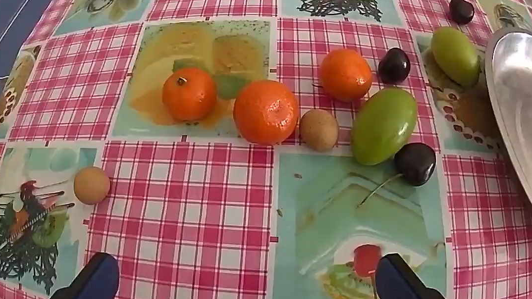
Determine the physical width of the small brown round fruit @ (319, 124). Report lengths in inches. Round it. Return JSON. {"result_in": 1}
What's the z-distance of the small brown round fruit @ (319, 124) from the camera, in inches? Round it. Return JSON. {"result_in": 7}
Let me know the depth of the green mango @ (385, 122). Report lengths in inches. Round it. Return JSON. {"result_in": 7}
